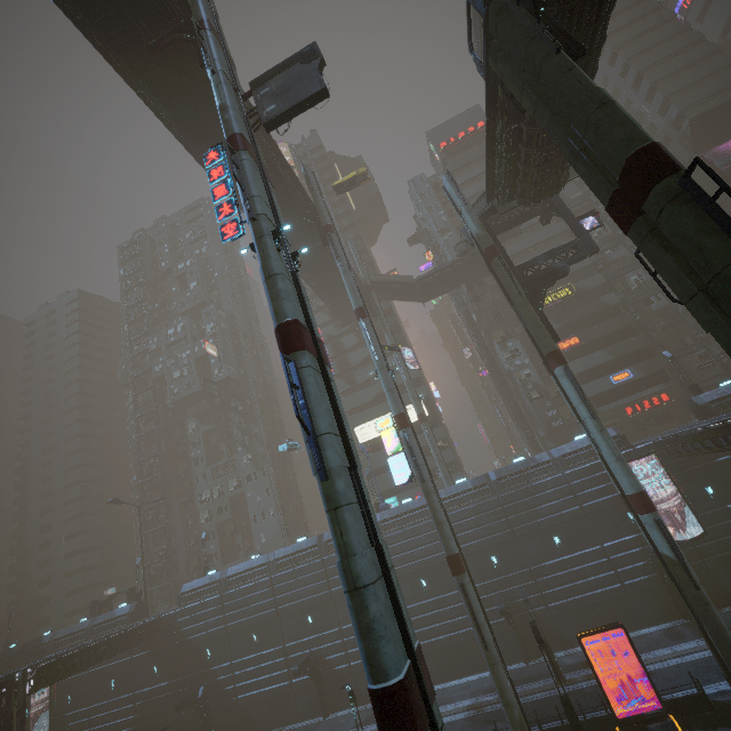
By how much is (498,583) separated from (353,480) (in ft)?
93.9

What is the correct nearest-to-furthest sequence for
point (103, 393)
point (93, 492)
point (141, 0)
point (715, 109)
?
1. point (141, 0)
2. point (715, 109)
3. point (93, 492)
4. point (103, 393)

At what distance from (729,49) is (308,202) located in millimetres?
86244

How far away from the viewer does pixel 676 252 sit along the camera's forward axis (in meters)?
9.39

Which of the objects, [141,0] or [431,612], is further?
[431,612]

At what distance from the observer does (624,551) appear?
29.2 meters

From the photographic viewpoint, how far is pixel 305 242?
38.5 meters

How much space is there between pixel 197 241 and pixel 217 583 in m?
66.3

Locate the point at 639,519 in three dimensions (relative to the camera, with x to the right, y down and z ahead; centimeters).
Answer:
(1513, 850, 2022)

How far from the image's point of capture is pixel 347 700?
32.1 m

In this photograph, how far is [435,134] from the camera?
60.0 metres

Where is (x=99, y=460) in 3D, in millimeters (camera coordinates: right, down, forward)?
(-52358, 18804, 72062)

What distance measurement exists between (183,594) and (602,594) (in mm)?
40811

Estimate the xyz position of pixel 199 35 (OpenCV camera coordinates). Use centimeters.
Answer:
(-799, -1583, 1756)

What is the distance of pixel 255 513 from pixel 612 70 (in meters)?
85.2

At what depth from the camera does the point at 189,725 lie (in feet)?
116

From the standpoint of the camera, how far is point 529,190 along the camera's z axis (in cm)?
2270

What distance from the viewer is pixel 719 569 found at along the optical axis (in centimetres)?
2736

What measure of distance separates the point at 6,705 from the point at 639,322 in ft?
223

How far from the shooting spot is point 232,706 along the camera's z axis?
34.6 meters

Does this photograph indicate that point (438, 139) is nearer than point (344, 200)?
Yes

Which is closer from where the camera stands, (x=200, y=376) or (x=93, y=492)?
(x=200, y=376)

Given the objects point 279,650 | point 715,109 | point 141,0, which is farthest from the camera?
point 715,109
